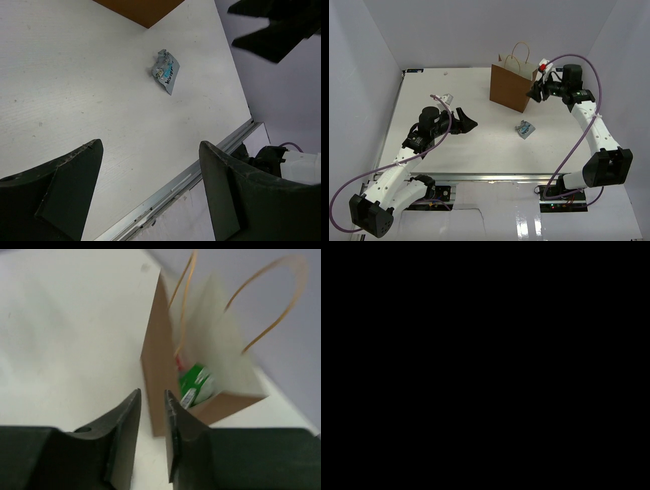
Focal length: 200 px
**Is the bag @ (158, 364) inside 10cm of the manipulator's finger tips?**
No

